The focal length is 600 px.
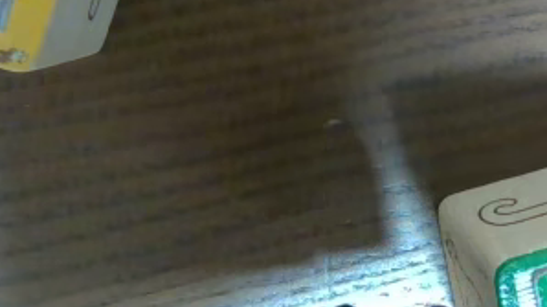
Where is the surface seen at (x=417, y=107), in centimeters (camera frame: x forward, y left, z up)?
(10.5, -2.6, 0.8)

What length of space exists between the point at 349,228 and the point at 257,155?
22 millimetres

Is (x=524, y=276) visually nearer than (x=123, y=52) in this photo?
Yes

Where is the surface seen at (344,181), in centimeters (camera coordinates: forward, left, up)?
(10.8, -1.3, -0.5)

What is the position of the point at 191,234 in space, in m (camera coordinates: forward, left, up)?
(0.110, 0.014, -0.014)

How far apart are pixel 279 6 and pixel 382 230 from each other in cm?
4.4

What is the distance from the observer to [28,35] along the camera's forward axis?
7.2 cm

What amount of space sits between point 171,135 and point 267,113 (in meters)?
0.02

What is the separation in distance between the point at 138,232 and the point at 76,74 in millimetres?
28

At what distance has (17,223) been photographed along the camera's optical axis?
0.11 meters

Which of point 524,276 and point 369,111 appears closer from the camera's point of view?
point 524,276

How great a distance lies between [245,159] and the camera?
0.11 metres

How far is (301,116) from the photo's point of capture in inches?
4.14

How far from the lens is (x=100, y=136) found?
106 millimetres

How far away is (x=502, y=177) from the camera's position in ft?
0.35

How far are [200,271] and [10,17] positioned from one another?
0.185ft

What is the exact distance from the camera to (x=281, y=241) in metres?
0.11

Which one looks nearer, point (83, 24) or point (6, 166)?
point (83, 24)

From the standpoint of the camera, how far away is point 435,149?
10.7cm

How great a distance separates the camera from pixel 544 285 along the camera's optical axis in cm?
7.8
